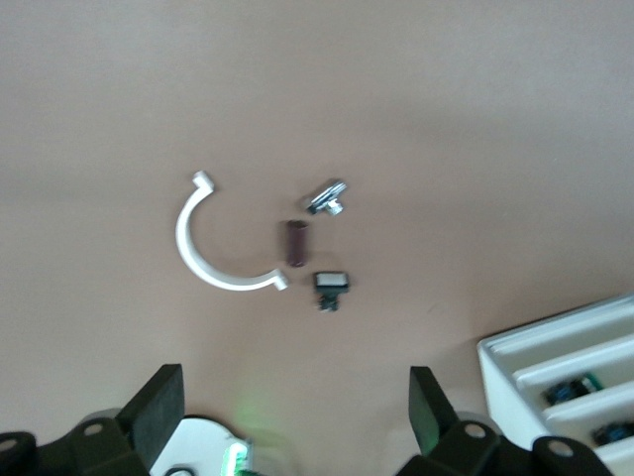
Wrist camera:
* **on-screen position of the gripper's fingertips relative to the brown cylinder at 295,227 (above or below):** below
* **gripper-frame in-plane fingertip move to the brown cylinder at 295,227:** left 23mm / up 50mm
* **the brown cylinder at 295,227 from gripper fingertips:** 366mm
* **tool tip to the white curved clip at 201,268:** 410mm
